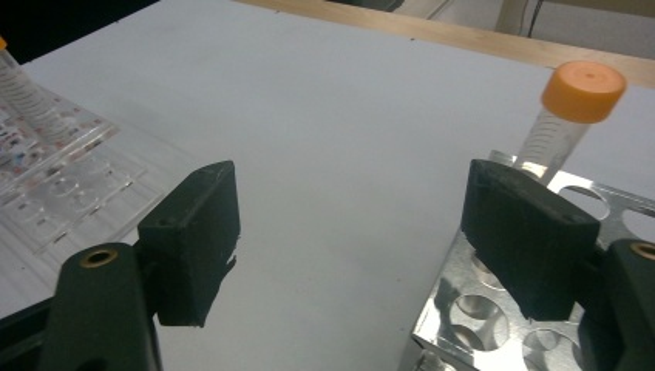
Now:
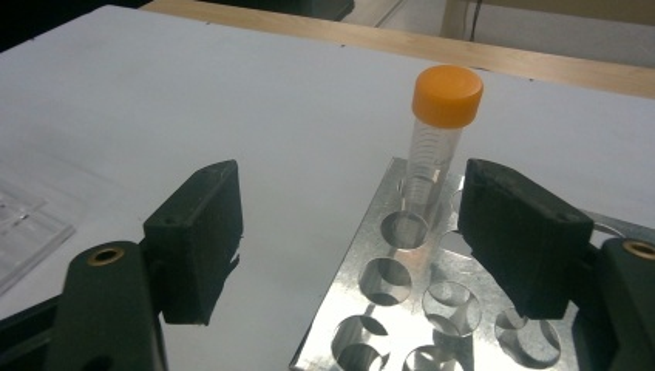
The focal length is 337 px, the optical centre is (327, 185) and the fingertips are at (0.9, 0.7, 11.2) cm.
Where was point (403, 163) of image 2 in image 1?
[505, 156]
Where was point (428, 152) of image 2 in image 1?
[541, 147]
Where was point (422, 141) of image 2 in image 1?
[538, 135]
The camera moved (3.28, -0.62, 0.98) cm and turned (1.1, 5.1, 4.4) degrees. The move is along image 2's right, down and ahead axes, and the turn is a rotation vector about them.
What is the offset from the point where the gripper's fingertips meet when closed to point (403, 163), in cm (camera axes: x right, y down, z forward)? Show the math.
In image 1: (505, 156)
Lens distortion: small
Corrected for the turn = (505, 156) rotated by (-1.1, -5.1, -4.4) degrees = (466, 152)
Disparity in x = 466 − 403 = 63 px
Pixels from centre = 466 − 327 = 139 px
Depth = (focal length × move right − pixels from centre × move ahead) ÷ disparity = (337 × 3.28 − 139 × 0.98) ÷ 63 = (1105.36 − 136.22) ÷ 63 = 969.14 ÷ 63 = 15.4 cm
Right of the camera = (x − centre x) × depth ÷ focal length = (403 − 327) × 15.4 ÷ 337 = 3.5 cm
Down from the camera = (y − centre y) × depth ÷ focal length = (163 − 185) × 15.4 ÷ 337 = -1.0 cm
From the fingertips = (right, down, depth) − fingertips = (3.5, -1.0, 15.4) − (0.9, 0.7, 11.2) = (2.6, -1.7, 4.2) cm
Between the fingers? no
